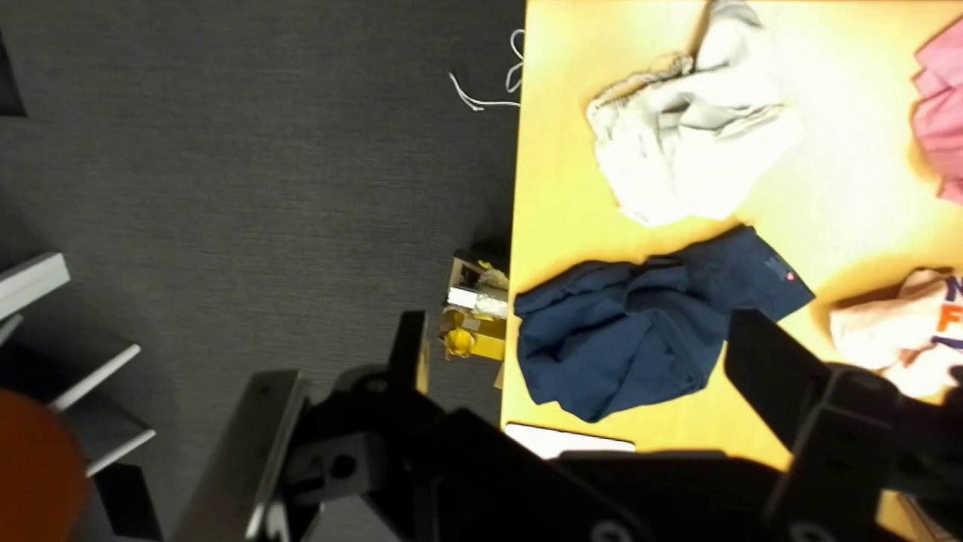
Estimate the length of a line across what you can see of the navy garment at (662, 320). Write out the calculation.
Physical span ≈ 37.7 cm
Opposite edges: (519, 363), (801, 280)
Span in pixels = √((801 - 519)² + (363 - 280)²) = 294 px
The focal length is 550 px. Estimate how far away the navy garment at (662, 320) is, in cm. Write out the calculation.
Distance = focal length × physical span / span in pixels = 550 × 37.7 / 294 = 70.5 cm
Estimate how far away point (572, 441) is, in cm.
85.2
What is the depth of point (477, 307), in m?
1.356
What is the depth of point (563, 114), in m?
0.664
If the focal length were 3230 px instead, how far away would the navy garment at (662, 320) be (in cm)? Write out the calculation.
Distance = focal length × physical span / span in pixels = 3230 × 37.7 / 294 = 414.2 cm
